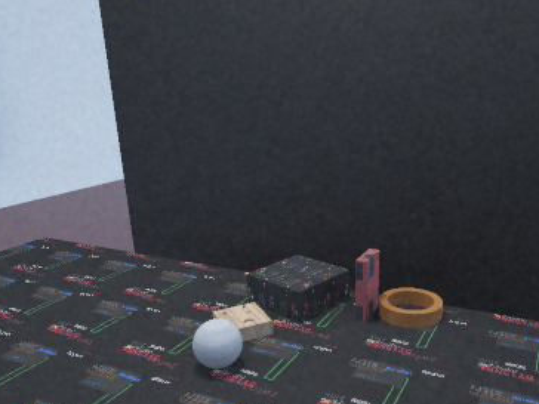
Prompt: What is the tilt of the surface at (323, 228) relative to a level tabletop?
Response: 90°

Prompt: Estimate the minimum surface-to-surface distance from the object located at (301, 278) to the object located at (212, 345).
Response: 13 cm

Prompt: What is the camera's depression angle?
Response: 13°

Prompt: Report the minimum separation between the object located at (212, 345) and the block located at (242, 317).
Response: 2 cm

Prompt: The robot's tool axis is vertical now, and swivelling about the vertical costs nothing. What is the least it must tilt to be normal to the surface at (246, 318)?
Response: 3°

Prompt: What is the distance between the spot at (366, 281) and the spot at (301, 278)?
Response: 12 cm

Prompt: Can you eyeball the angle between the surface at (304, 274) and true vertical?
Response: 90°

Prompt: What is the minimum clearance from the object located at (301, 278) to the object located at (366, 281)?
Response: 4 cm

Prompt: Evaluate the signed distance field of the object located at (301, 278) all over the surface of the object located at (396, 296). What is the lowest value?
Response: 7 cm

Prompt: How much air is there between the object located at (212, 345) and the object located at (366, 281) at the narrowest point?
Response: 20 cm

